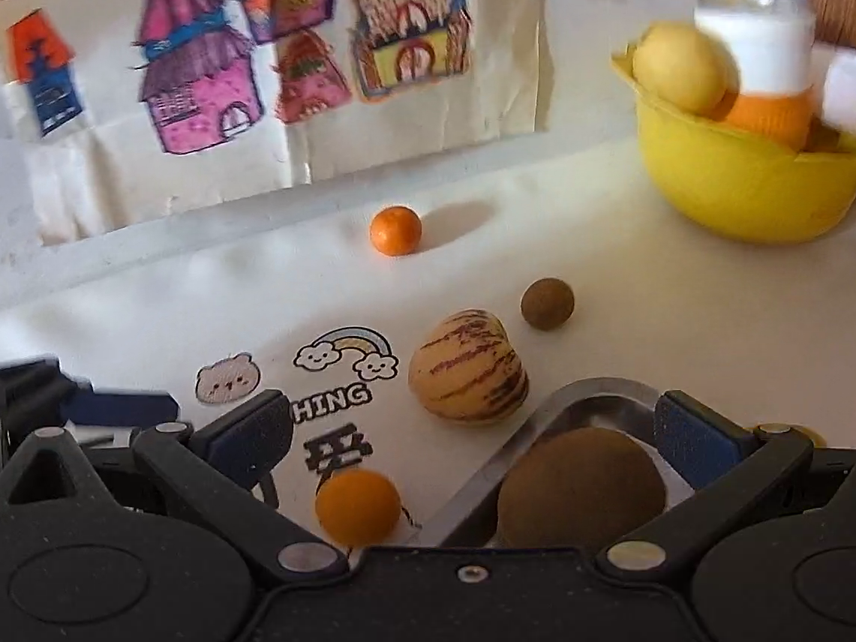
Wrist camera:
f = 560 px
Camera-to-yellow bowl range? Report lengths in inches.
12.0 inches
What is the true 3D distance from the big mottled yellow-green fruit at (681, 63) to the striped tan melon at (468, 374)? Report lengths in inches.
8.0 inches
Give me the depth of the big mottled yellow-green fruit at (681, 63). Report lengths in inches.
11.2 inches
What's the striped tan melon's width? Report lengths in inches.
1.9 inches
